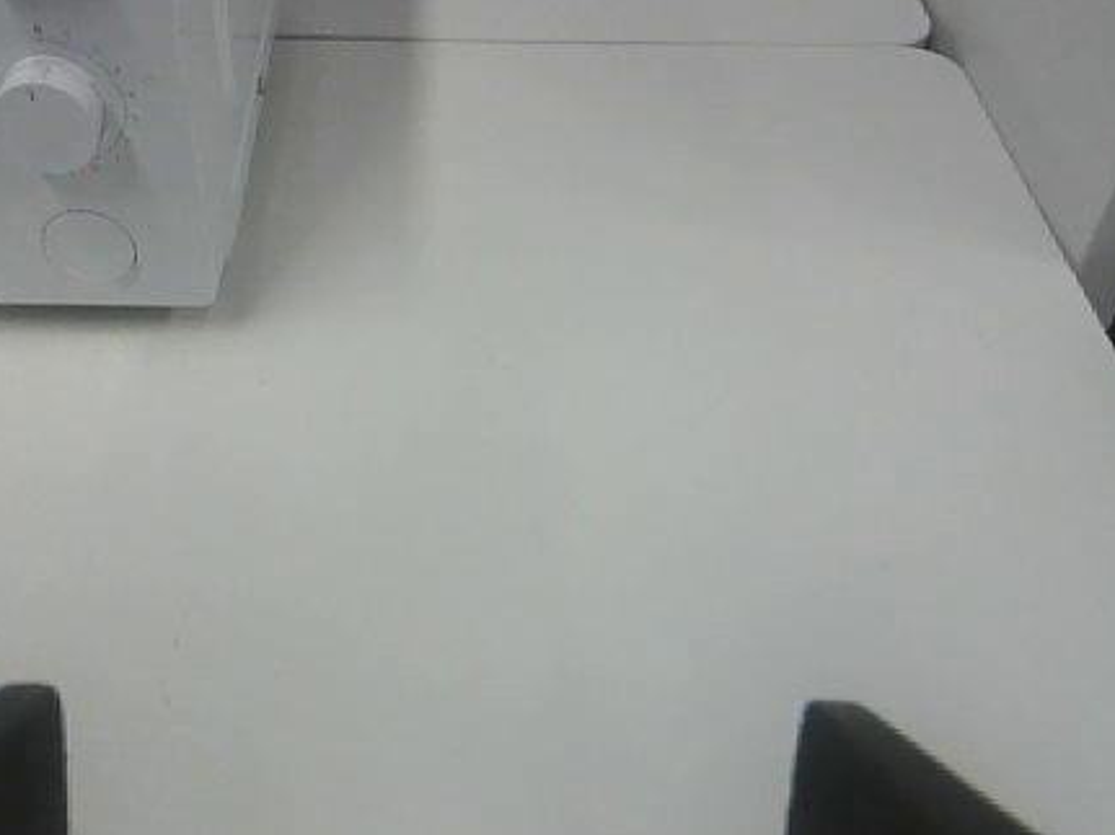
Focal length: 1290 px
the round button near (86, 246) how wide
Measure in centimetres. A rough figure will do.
3 cm
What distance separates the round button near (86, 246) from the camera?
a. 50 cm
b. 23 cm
a
